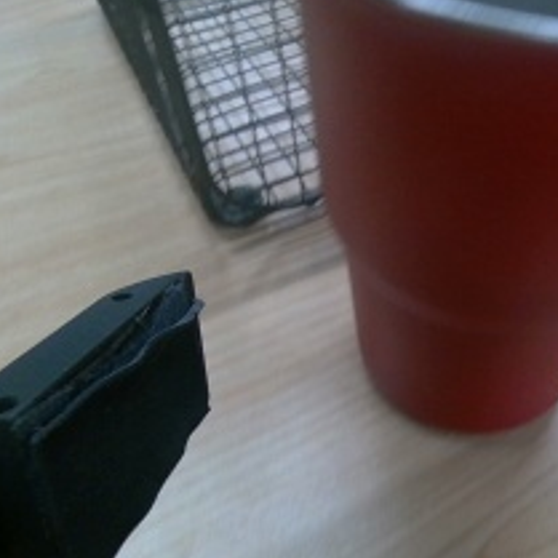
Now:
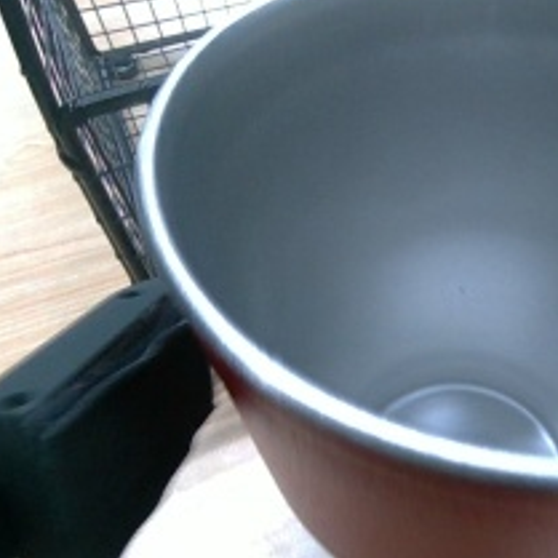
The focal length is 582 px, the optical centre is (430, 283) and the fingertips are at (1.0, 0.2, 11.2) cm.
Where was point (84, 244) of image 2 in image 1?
[112, 148]
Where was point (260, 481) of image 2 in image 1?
[289, 325]
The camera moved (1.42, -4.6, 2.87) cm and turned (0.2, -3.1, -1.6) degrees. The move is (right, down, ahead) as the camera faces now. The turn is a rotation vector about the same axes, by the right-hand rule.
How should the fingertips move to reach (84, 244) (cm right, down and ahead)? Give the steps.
Same point in image 1: (112, 148)
Lens distortion: small
Corrected for the turn = (112, 148) rotated by (-0.2, 3.1, 1.6) degrees = (156, 146)
Shift in y = 146 − 244 = -98 px
Pixels from centre = 146 − 283 = -137 px
Depth = (focal length × move down − pixels from centre × move ahead) ÷ shift = (582 × (-4.6) − (-137) × 2.87) ÷ (-98) = (-2677.2 − (-393.19)) ÷ (-98) = -2284.01 ÷ (-98) = 23.3 cm
Right of the camera ≈ -14.0 cm
Down from the camera ≈ -1.6 cm
From the fingertips = (right, down, depth) − fingertips = (-14.0, -1.6, 23.3) − (1.0, 0.2, 11.2) = (-15.0, -1.8, 12.1) cm
Between the fingers? no
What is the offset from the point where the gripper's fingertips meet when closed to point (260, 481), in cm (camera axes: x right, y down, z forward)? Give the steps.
Same point in image 1: (289, 325)
Lens distortion: small
Corrected for the turn = (289, 325) rotated by (-0.2, 3.1, 1.6) degrees = (321, 323)
Shift in y = 323 − 481 = -158 px
Pixels from centre = 323 − 283 = 40 px
Depth = (focal length × move down − pixels from centre × move ahead) ÷ shift = (582 × (-4.6) − 40 × 2.87) ÷ (-158) = (-2677.2 − 114.8) ÷ (-158) = -2792 ÷ (-158) = 17.7 cm
Right of the camera = (x − centre x) × depth ÷ focal length = (260 − 430) × 17.7 ÷ 582 = -5.2 cm
Down from the camera = (y − centre y) × depth ÷ focal length = (481 − 283) × 17.7 ÷ 582 = 6.0 cm
From the fingertips = (right, down, depth) − fingertips = (-5.2, 6.0, 17.7) − (1.0, 0.2, 11.2) = (-6.2, 5.8, 6.5) cm
Between the fingers? no
